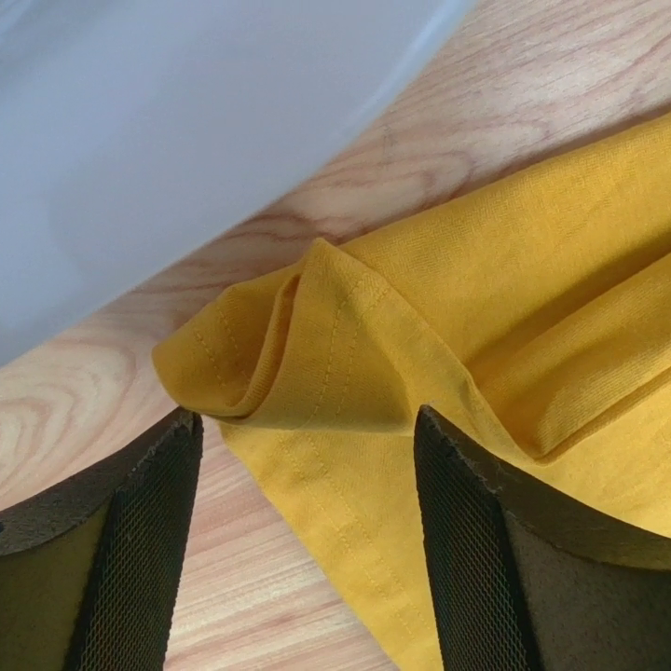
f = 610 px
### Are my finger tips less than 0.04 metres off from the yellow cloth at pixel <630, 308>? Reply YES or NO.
NO

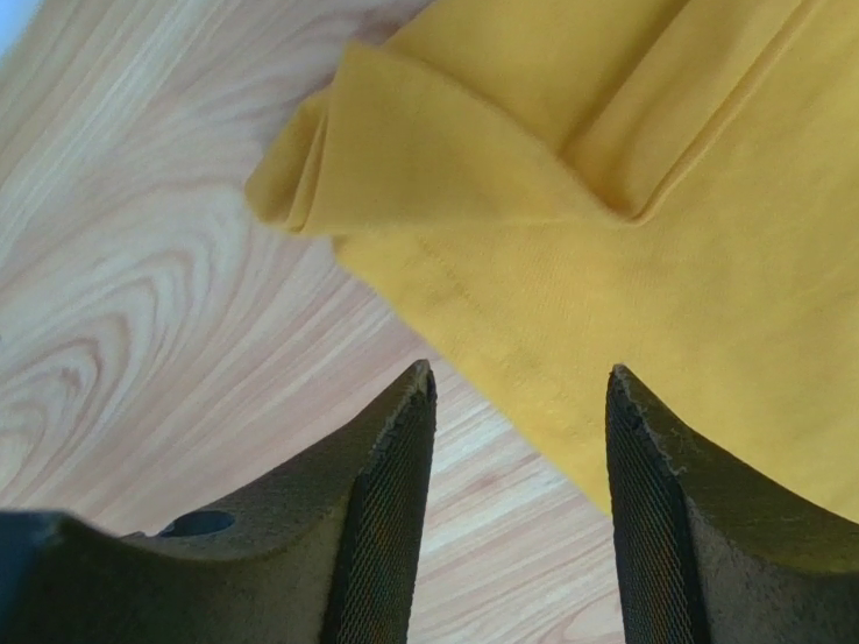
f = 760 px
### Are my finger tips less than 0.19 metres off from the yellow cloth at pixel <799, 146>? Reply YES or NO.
YES

